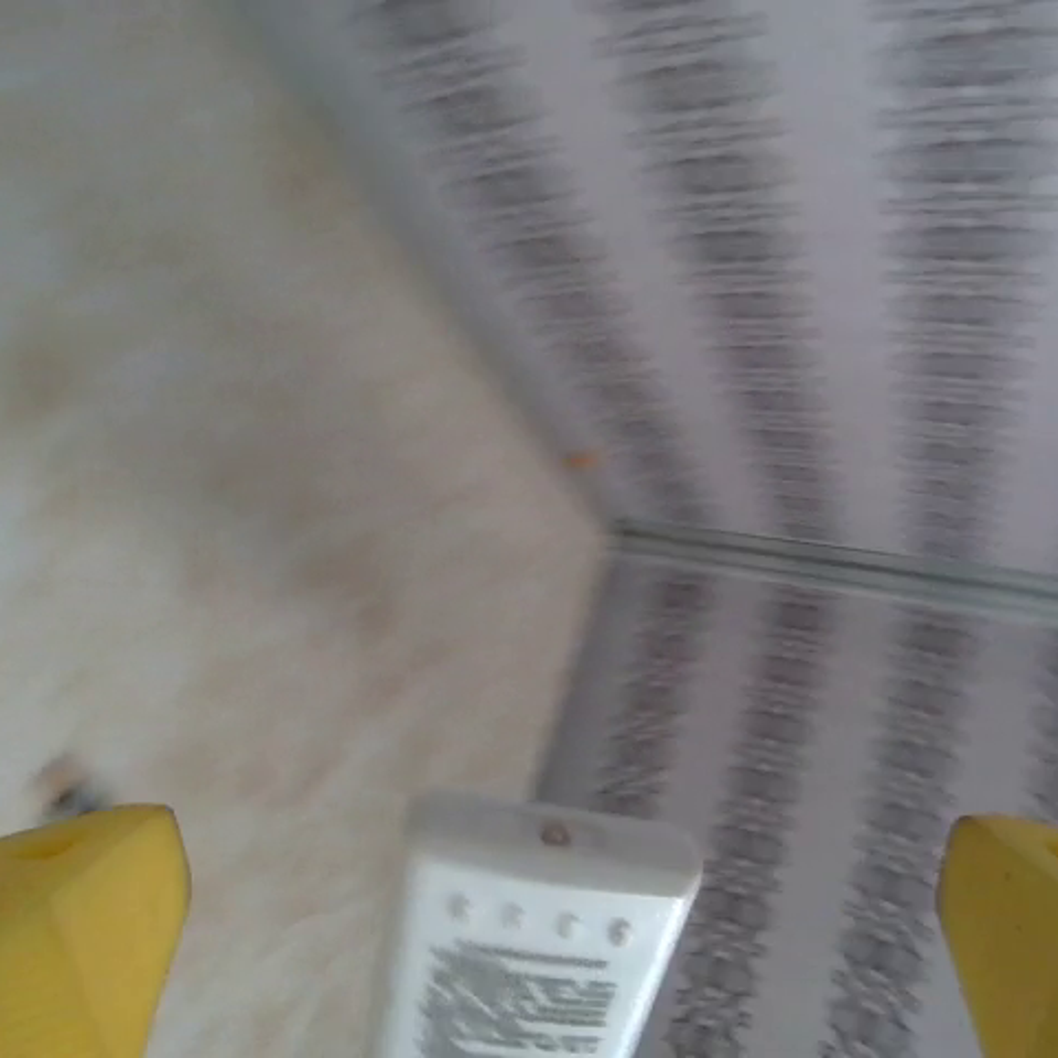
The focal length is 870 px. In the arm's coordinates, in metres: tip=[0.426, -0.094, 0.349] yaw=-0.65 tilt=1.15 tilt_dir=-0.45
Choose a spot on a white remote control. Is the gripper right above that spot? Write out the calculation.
White remote control: at (543, 913)
Spot straight below the gripper: left of the picture
Error right in the picture ≈ 0.032 m
Error up in the picture ≈ -0.037 m
Picture right, in the arm's axes = (cos(yaw), sin(yaw)) = (cos(-0.65), sin(-0.65)) = (0.796, -0.605)
Picture up, in the arm's axes = (-sin(yaw), cos(yaw)) = (0.605, 0.796)
Move = error right × picture right + error up × picture up = 0.032 × (0.796, -0.605) + (-0.037) × (0.605, 0.796) = (0.003, -0.049) m
Target = tip + move = (0.426, -0.094) + (0.003, -0.049) = (0.429, -0.143) m
Distance to move = √(0.003² + (-0.049)²) = 0.049 m
Lined up (within 0.02 m)? 0.049 ≥ 0.02, so no
